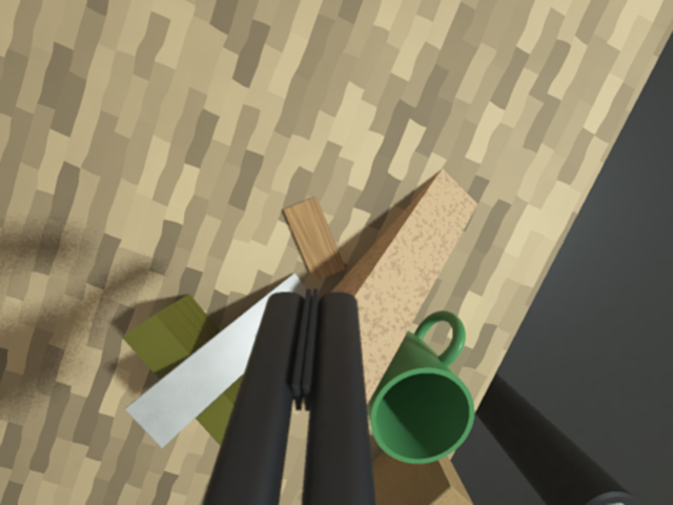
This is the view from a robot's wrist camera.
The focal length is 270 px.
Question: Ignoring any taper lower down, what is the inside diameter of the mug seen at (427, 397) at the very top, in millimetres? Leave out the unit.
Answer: 71

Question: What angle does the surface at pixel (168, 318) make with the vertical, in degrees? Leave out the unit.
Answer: 0

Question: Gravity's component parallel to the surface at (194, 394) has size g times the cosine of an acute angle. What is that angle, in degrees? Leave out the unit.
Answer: 60

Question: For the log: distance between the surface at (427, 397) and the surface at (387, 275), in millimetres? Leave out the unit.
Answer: 134

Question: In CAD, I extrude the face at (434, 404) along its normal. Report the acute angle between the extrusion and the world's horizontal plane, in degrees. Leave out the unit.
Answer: 3

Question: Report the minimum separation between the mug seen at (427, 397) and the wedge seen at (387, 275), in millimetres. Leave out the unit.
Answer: 4

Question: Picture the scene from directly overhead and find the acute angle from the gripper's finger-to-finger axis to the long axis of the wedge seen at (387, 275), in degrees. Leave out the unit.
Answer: 49

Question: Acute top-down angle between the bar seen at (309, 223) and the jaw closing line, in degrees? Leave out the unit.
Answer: 68

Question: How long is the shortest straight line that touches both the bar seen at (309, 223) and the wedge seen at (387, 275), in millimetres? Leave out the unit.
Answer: 6

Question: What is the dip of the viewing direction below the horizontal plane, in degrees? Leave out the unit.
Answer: 81

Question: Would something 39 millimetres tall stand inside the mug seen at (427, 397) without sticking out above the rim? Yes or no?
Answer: Yes.

